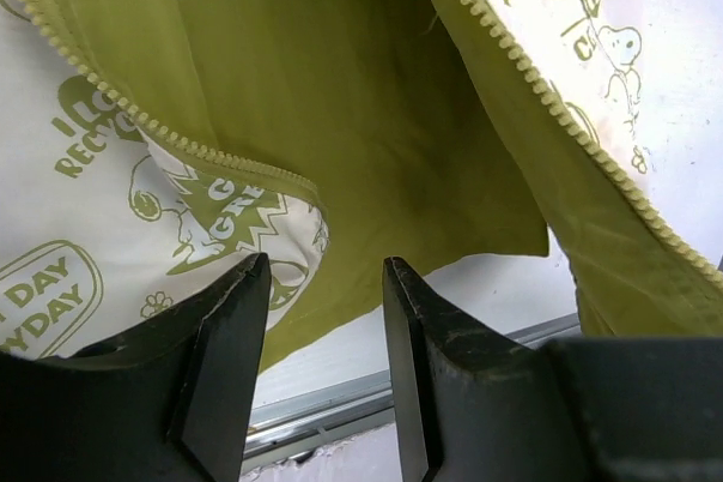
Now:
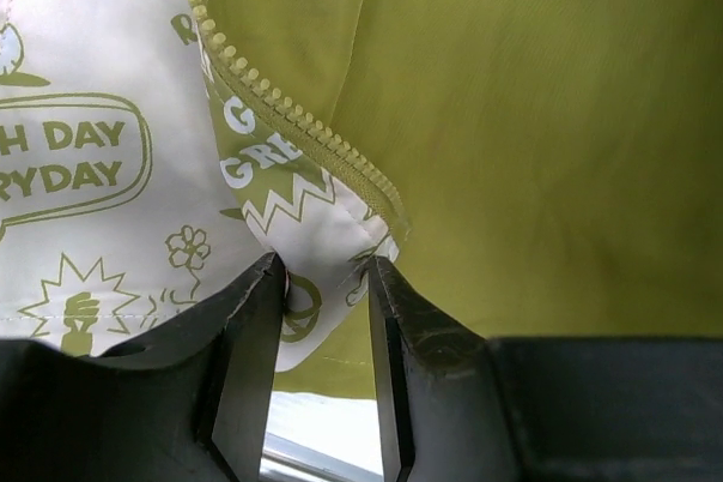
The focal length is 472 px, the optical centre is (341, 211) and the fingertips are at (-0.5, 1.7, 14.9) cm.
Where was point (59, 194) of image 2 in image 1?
[47, 333]
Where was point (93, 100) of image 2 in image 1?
[33, 255]
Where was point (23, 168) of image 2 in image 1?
[11, 333]
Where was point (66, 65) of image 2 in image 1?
out of view
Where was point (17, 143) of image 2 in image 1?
out of view
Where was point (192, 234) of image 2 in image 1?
[154, 298]
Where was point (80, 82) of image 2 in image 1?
[15, 249]
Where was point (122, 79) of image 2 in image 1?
[44, 229]
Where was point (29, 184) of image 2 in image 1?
[22, 340]
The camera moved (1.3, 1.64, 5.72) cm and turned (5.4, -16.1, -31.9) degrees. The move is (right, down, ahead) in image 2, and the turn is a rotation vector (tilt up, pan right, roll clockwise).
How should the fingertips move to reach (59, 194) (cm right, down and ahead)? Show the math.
Match in image 1: (47, 333)
Lens distortion: small
With the camera's turn undone = (47, 333) rotated by (-5.4, 16.1, 31.9) degrees = (172, 239)
Disparity in x = 172 - 59 = 113 px
Pixels from centre = 172 - 341 = -169 px
Depth = (focal length * move right - pixels from centre * move ahead) / disparity = (472 * 1.3 - (-169) * 5.72) / 113 = (613.6 - (-966.68)) / 113 = 1580.28 / 113 = 14.0 cm
Right of the camera = (x - centre x) * depth / focal length = (59 - 341) * 14.0 / 472 = -8.4 cm
Down from the camera = (y - centre y) * depth / focal length = (194 - 211) * 14.0 / 472 = -0.5 cm
From the fingertips = (right, down, depth) - fingertips = (-8.4, -0.5, 14.0) - (-0.5, 1.7, 14.9) = (-7.9, -2.2, -0.9) cm
Would the fingertips close on that exact spot? no
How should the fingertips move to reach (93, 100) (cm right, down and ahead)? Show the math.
Match in image 1: (33, 255)
Lens distortion: small
With the camera's turn undone = (33, 255) rotated by (-5.4, 16.1, 31.9) degrees = (200, 174)
Disparity in x = 200 - 93 = 107 px
Pixels from centre = 200 - 341 = -141 px
Depth = (focal length * move right - pixels from centre * move ahead) / disparity = (472 * 1.3 - (-141) * 5.72) / 107 = (613.6 - (-806.52)) / 107 = 1420.12 / 107 = 13.3 cm
Right of the camera = (x - centre x) * depth / focal length = (93 - 341) * 13.3 / 472 = -7.0 cm
Down from the camera = (y - centre y) * depth / focal length = (100 - 211) * 13.3 / 472 = -3.1 cm
From the fingertips = (right, down, depth) - fingertips = (-7.0, -3.1, 13.3) - (-0.5, 1.7, 14.9) = (-6.5, -4.8, -1.6) cm
Would the fingertips close on that exact spot? no
